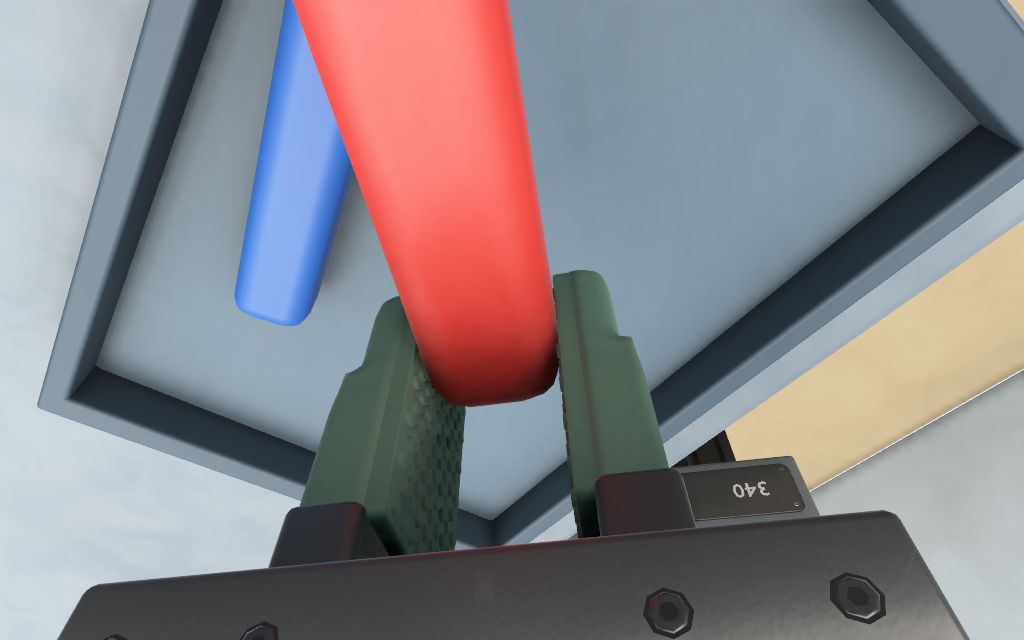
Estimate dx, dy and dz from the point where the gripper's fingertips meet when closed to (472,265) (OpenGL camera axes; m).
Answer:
(-0.004, 0.015, 0.043)

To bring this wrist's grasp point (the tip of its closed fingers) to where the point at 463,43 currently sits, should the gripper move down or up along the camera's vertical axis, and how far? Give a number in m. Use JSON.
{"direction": "up", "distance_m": 0.040}

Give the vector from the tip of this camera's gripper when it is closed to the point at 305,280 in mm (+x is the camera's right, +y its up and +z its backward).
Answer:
(-66, 20, -59)

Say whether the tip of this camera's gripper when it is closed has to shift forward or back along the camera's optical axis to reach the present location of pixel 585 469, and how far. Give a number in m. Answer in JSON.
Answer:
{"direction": "back", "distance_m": 0.051}

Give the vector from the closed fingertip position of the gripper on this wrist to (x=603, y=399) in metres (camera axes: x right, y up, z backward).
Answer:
(0.016, -0.005, 0.043)

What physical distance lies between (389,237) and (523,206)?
0.067ft

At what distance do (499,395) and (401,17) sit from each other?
0.064 m

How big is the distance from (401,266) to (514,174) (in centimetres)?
2.3

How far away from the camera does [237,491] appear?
34.8 cm

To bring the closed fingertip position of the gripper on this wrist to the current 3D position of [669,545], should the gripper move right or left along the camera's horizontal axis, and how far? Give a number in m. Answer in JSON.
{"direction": "right", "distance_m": 0.019}

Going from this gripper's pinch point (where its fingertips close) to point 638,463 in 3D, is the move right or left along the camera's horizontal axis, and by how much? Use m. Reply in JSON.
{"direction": "right", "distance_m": 0.019}

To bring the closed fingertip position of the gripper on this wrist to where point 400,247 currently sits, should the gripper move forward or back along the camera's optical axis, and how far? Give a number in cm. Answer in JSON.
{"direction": "back", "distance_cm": 4.4}

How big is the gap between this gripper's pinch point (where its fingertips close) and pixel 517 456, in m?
0.167

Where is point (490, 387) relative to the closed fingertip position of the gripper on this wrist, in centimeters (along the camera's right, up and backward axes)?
(-0.2, -0.6, 2.6)

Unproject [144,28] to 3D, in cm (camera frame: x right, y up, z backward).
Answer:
(-9.3, 7.4, -14.7)

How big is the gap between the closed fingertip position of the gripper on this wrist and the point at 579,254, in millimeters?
91

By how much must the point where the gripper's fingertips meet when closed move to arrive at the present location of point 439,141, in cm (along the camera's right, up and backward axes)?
(-0.8, 3.0, 5.5)

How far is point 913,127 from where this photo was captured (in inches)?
7.19

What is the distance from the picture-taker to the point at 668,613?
5.7 centimetres

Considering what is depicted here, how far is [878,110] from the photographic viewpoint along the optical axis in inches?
7.06
